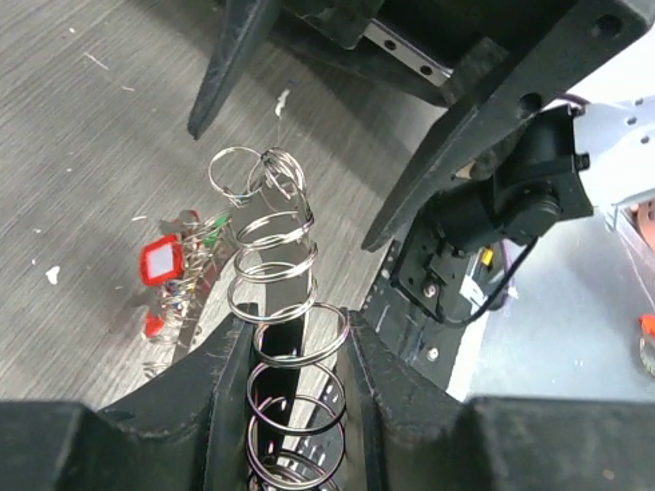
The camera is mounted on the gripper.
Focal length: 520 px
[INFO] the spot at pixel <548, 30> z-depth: 174 mm
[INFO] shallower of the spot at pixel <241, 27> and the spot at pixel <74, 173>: the spot at pixel <241, 27>
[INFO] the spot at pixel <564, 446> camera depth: 33 mm
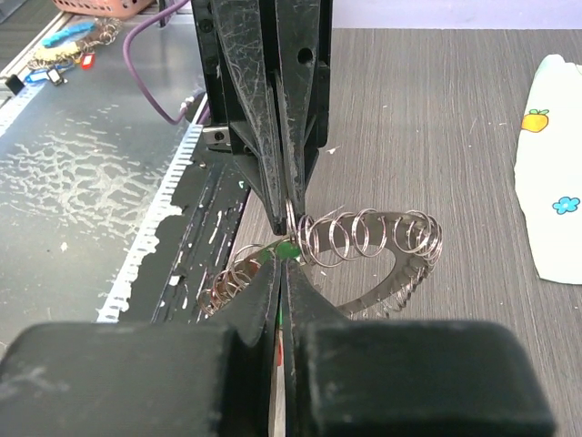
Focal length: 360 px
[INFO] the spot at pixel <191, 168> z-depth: 516 mm
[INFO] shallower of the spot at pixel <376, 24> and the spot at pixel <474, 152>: the spot at pixel <474, 152>
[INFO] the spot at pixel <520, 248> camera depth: 401 mm
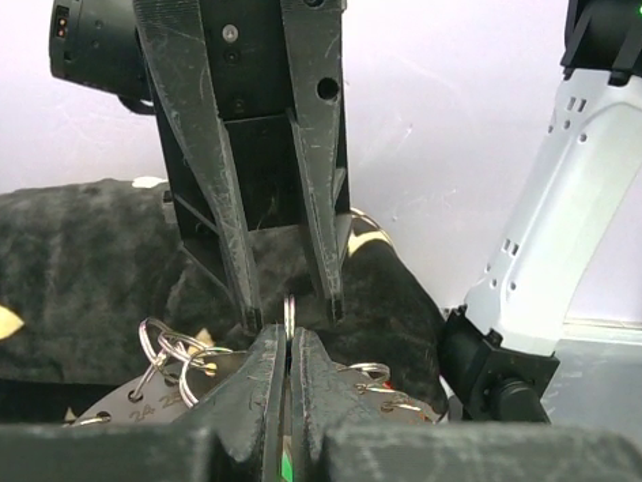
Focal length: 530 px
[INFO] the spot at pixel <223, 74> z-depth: 194 mm
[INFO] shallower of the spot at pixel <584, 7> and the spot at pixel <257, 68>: the spot at pixel <257, 68>
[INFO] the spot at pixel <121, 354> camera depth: 448 mm
